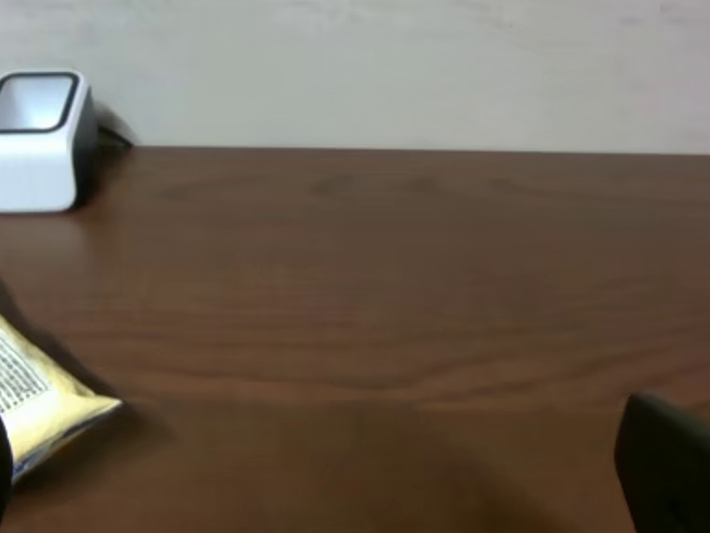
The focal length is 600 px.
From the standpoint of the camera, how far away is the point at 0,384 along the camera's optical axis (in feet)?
0.795

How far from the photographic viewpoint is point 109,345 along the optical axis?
352 millimetres

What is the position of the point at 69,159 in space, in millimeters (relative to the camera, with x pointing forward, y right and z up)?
(449, -226, 84)

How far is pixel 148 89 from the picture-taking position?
0.566 metres

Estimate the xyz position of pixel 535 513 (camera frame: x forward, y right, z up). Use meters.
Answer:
(0.281, 0.080, -0.111)

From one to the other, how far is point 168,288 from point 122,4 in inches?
11.63

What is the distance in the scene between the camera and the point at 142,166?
1.827 ft

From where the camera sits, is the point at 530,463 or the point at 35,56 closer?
the point at 530,463

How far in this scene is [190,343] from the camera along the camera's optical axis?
357 mm

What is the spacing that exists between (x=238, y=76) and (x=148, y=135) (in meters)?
0.114

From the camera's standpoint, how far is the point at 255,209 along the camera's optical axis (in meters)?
0.498

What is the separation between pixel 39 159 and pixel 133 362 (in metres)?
0.209

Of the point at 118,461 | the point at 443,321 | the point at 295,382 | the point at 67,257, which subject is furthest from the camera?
the point at 67,257

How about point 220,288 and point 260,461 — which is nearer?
point 260,461

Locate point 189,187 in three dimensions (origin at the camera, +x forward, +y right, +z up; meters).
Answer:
(0.528, -0.151, 0.072)

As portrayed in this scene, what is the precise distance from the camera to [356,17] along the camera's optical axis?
0.541m

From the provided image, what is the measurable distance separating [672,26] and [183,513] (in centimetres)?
57.5

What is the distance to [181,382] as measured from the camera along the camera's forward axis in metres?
0.331

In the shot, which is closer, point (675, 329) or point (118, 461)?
point (118, 461)

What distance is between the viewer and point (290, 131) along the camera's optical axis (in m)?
0.599

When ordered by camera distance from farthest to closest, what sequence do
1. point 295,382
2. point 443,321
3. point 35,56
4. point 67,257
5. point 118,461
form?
point 35,56
point 67,257
point 443,321
point 295,382
point 118,461

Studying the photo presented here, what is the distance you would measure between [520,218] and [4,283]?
399 mm

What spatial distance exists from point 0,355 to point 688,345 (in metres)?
0.384
